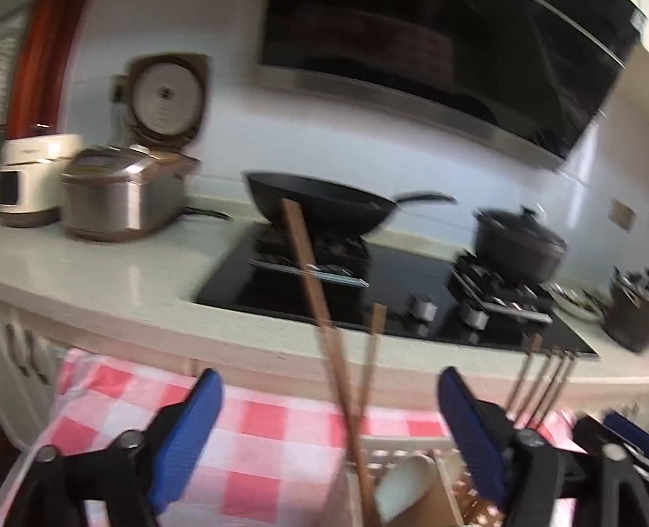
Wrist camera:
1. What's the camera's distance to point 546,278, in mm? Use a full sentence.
The distance from the camera to point 546,278 is 591 millimeters.
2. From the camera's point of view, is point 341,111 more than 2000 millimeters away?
no
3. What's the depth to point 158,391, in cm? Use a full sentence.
Along the camera's viewing axis, point 158,391 is 37.1 centimeters out.
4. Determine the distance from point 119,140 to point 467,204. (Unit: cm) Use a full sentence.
Between point 119,140 and point 467,204, the distance is 108.8 centimeters.
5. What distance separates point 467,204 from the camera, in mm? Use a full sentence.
The distance between the lens and point 467,204 is 915 millimeters.
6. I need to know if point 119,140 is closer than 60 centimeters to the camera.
no
